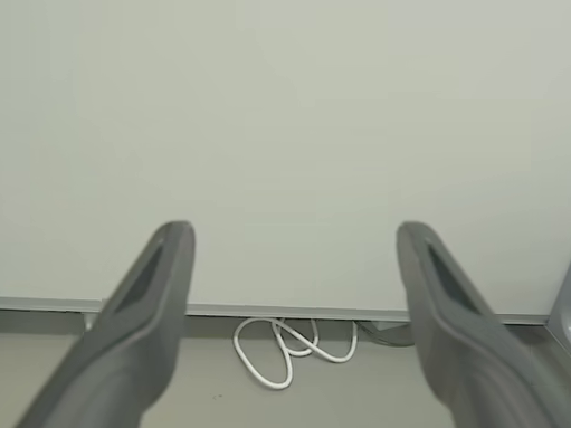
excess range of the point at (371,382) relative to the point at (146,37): 19 cm
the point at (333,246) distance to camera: 79 cm
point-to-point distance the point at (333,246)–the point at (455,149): 22 cm
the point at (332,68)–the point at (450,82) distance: 16 cm
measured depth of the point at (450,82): 68 cm
